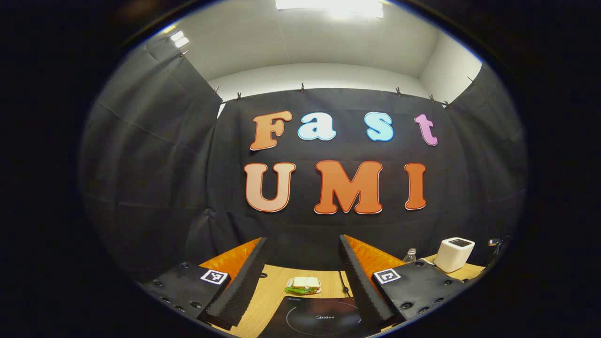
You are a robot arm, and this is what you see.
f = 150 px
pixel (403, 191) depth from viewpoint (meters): 0.642
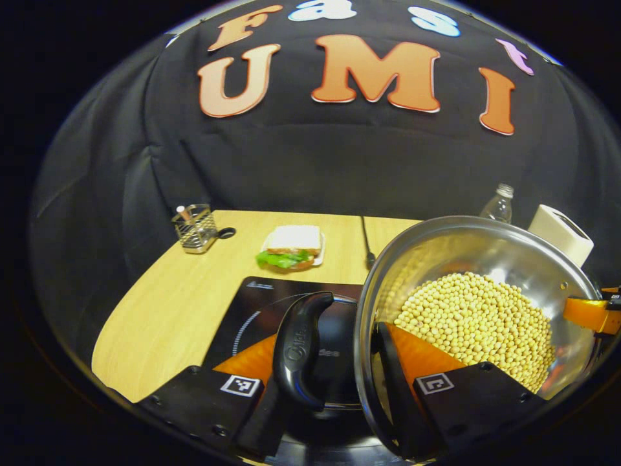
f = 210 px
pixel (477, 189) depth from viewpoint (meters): 0.460
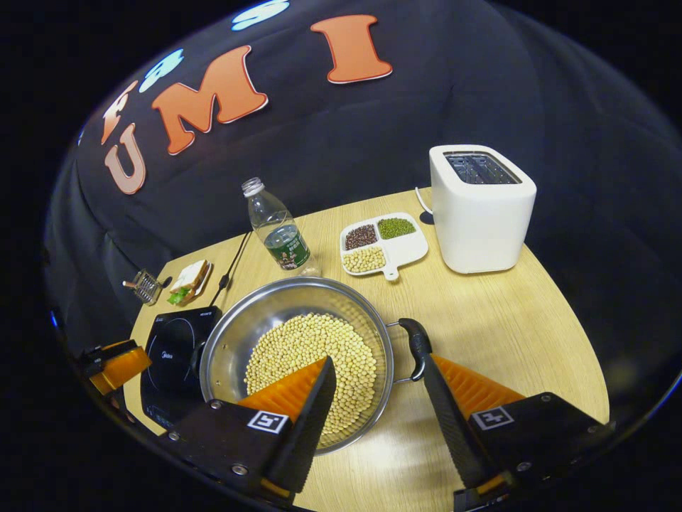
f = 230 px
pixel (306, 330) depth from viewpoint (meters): 0.304
